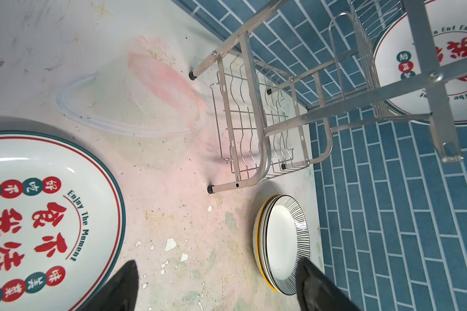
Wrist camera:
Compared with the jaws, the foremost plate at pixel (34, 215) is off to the left.
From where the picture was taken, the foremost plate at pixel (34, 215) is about 220 millimeters away.
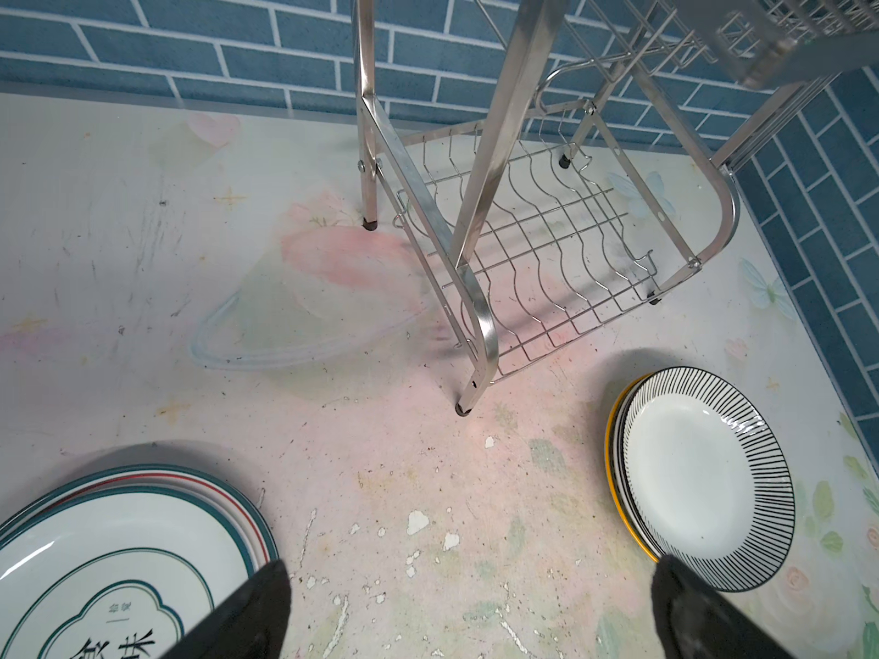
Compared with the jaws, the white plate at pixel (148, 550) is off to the left.
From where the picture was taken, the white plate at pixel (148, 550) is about 265 millimeters away.
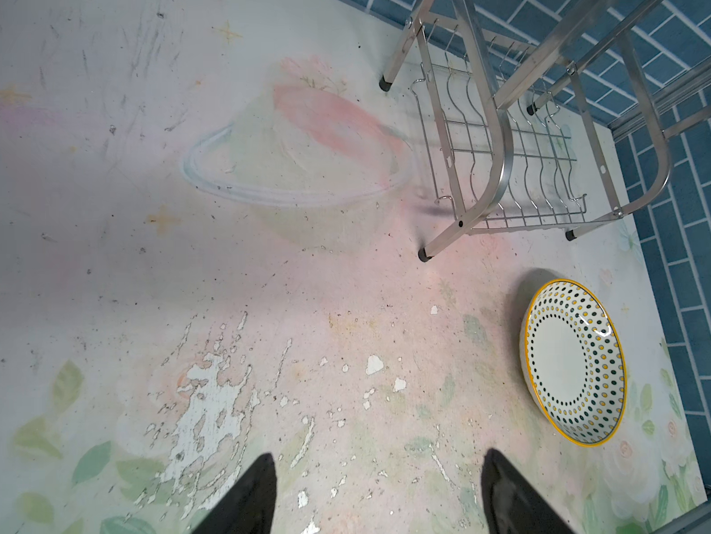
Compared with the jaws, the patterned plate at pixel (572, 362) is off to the right.
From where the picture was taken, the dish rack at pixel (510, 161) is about 249 millimeters away.
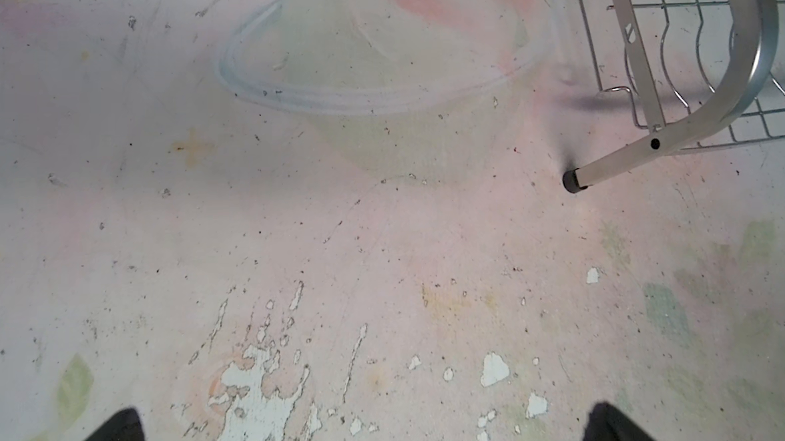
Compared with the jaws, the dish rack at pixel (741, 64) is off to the right.
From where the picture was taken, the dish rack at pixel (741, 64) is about 210 millimeters away.
